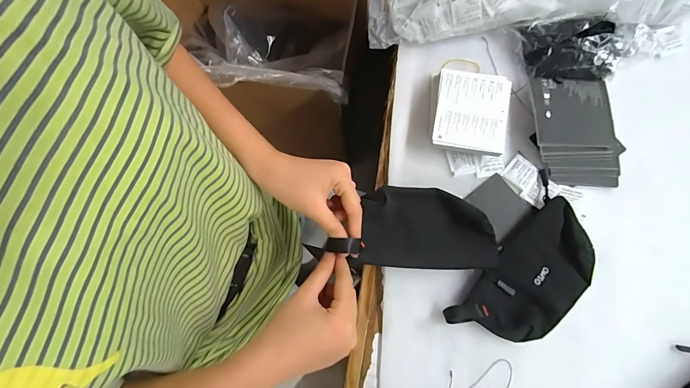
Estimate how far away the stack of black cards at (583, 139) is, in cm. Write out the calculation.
Opposite edges: (577, 80), (577, 186)
Physical size ≈ 14.3 cm
Size in pixels = 186 - 80 = 106 px
Focal length ≈ 330 px
Depth = focal length · physical size / size in pixels = 330 · 14.3 / 106 = 44.5 cm
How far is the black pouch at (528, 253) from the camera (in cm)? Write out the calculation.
Opposite edges: (547, 173), (445, 320)
Physical size ≈ 22.5 cm
Size in pixels = √((547 - 445)² + (320 - 173)²) = 179 px
Depth = focal length · physical size / size in pixels = 330 · 22.5 / 179 = 41.5 cm
